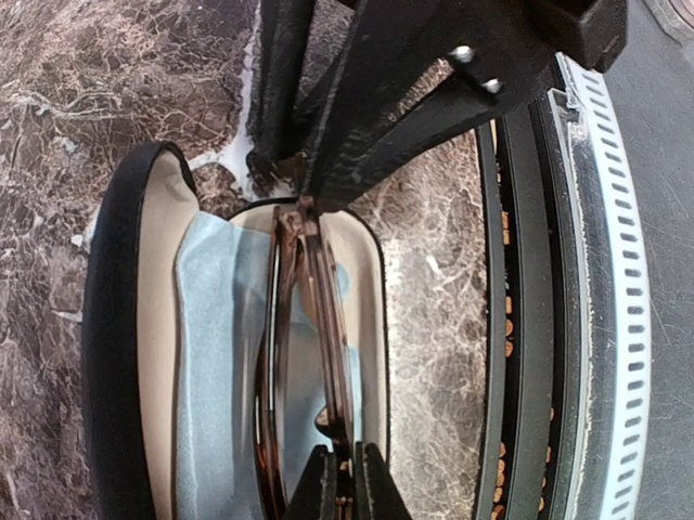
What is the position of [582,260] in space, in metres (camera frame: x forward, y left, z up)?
(0.165, -0.128, 0.001)

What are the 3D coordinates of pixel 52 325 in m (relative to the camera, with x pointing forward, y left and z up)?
(0.118, 0.115, -0.026)

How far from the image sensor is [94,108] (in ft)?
0.456

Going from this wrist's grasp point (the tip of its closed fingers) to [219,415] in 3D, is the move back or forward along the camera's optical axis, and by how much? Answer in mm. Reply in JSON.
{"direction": "forward", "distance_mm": 21}

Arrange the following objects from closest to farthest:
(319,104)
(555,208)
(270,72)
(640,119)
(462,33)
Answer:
(462,33) < (270,72) < (319,104) < (555,208) < (640,119)

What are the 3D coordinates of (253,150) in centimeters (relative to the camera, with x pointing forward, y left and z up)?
(14.8, 3.5, 4.7)

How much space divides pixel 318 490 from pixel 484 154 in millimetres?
163

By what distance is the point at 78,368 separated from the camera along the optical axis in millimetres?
117

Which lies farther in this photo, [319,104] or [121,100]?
[121,100]

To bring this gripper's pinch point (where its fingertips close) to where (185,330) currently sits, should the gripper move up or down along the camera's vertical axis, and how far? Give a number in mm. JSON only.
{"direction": "up", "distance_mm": 31}

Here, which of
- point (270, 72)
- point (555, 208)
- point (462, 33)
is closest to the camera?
point (462, 33)

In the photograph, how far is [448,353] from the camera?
0.476ft

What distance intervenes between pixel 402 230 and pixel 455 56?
0.087m

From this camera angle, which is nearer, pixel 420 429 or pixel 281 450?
pixel 281 450

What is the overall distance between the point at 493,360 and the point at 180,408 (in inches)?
4.95

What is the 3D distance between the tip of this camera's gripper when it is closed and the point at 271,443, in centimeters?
3.0

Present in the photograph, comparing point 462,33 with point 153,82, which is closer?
point 462,33

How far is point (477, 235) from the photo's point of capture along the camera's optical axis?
0.159 metres

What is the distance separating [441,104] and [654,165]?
228 millimetres

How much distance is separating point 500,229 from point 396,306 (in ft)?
0.211

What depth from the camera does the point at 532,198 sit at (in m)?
0.170

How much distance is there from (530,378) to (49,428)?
0.210 metres

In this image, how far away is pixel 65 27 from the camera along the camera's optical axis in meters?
0.145

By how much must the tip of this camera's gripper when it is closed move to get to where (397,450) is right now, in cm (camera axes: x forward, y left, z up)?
(4.1, -2.1, -2.0)

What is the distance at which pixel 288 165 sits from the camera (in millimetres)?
150

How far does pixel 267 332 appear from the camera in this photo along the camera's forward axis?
11.9cm

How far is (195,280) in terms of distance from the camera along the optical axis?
0.396ft
